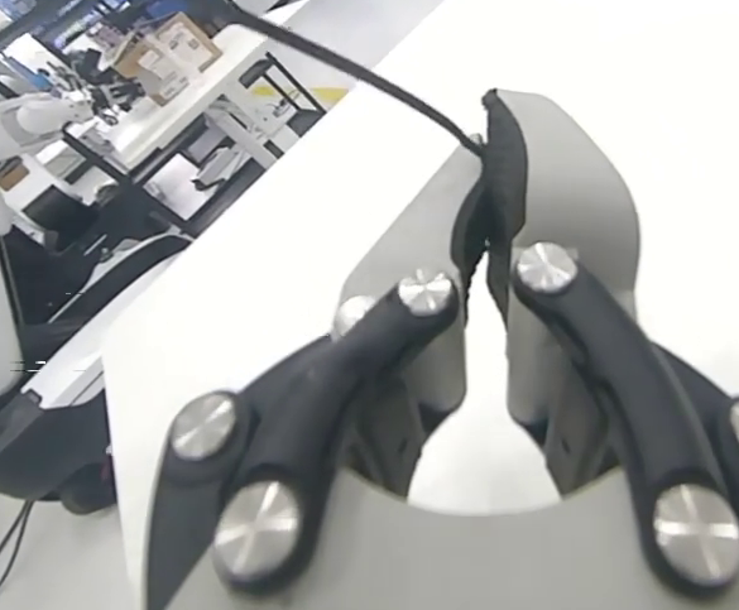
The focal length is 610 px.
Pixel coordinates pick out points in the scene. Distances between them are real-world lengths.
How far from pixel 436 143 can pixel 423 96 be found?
3.34 inches

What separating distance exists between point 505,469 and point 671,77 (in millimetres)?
203

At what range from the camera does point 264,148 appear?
1.685 metres

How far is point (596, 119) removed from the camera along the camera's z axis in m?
0.278

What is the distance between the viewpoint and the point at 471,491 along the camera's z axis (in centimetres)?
21.7

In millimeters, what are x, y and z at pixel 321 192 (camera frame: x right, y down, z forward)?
(-34, -91, 460)

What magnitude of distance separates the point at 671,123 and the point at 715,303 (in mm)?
104

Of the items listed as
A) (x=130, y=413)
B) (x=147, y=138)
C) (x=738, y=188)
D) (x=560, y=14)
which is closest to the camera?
(x=738, y=188)

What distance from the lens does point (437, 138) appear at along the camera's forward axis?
38.4cm

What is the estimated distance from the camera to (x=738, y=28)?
236mm

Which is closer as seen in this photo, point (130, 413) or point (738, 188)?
point (738, 188)

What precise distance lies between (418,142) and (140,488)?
0.256 m

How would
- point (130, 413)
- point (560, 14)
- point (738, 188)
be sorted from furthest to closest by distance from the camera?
point (130, 413) → point (560, 14) → point (738, 188)

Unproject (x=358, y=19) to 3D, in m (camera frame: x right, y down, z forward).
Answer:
(-0.078, -1.693, 3.184)

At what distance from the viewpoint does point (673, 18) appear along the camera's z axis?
0.905 ft

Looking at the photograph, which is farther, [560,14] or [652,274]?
[560,14]

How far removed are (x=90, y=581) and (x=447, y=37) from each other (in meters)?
1.615

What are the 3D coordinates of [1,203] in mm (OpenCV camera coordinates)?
(-933, -291, 1695)

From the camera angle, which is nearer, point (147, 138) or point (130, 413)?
point (130, 413)

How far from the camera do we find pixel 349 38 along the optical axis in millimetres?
3049

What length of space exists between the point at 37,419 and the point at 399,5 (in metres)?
2.425

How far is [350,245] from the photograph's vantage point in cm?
38.0

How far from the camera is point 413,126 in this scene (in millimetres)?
422
